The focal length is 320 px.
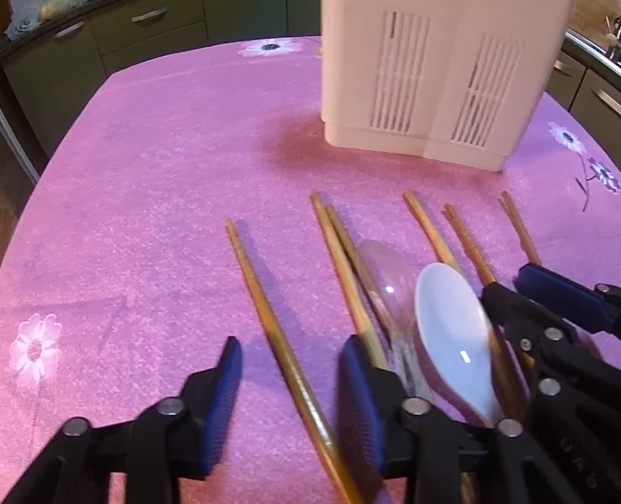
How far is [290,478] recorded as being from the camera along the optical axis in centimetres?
9.7

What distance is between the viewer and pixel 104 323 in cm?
12.9

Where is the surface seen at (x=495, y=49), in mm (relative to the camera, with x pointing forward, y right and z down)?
(126, 100, -109)

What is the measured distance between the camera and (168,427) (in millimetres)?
68

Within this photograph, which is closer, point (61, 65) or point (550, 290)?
point (550, 290)

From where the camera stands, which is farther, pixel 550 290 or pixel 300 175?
pixel 300 175

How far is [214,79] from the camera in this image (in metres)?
0.273

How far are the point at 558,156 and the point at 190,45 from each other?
1.426 metres

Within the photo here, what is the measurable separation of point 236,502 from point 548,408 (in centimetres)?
10.9

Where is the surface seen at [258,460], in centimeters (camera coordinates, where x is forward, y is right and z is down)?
(10.1, -1.9, 7.7)

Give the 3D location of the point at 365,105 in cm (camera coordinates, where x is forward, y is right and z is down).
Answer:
(17.6, 3.3, -8.6)

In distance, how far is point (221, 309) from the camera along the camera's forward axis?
0.137 meters

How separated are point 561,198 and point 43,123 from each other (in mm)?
1597

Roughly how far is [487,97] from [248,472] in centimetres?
22.1

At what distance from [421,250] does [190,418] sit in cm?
13.0

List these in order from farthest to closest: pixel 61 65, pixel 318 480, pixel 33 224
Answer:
pixel 61 65, pixel 33 224, pixel 318 480

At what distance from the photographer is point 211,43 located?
46.73 inches

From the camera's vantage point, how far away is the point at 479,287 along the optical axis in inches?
5.77

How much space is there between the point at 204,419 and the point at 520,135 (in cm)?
22.6

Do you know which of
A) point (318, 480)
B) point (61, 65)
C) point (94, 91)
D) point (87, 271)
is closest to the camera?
point (318, 480)

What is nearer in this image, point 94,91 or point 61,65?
point 61,65

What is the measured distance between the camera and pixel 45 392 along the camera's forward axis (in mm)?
105

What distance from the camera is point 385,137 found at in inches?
7.61
